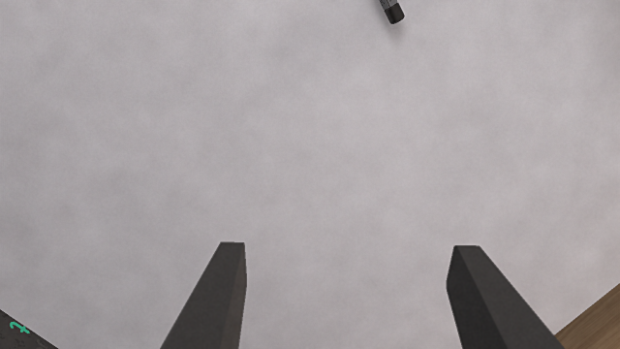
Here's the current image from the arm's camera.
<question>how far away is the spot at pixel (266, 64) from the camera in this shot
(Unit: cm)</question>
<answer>Around 33.4 centimetres.</answer>
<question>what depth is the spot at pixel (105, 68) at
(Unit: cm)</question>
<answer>Roughly 32.0 centimetres.</answer>
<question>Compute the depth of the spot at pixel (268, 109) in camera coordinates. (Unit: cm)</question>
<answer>Its depth is about 34.4 centimetres.</answer>
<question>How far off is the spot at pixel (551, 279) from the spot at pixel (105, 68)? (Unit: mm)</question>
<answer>Around 398 millimetres.</answer>
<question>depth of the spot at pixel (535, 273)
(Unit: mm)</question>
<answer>The depth is 421 millimetres.</answer>
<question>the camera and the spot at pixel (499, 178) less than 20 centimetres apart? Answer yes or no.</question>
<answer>No.</answer>
